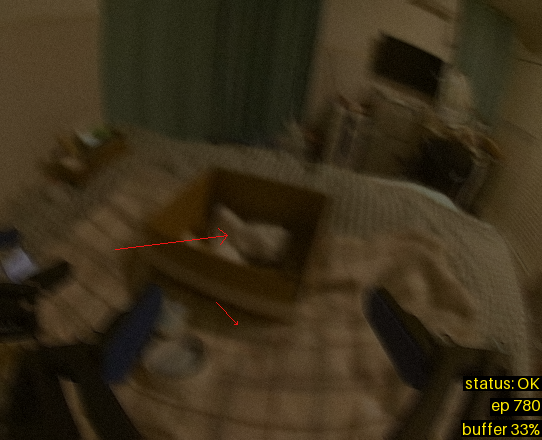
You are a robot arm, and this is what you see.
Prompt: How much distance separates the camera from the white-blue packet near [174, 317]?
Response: 0.28 meters

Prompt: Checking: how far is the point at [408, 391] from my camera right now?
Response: 0.18 meters

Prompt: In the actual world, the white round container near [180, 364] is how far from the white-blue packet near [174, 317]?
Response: 0.07 meters

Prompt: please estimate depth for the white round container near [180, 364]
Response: 0.22 meters

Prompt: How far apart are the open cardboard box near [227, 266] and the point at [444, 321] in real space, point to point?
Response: 0.30 meters

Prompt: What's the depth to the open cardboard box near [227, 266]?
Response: 0.26 meters

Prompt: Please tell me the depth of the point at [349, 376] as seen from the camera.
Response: 0.21 meters

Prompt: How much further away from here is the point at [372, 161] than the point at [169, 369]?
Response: 1.75 meters

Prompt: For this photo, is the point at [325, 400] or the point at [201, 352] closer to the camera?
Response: the point at [325, 400]

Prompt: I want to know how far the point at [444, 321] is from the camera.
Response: 0.25 meters

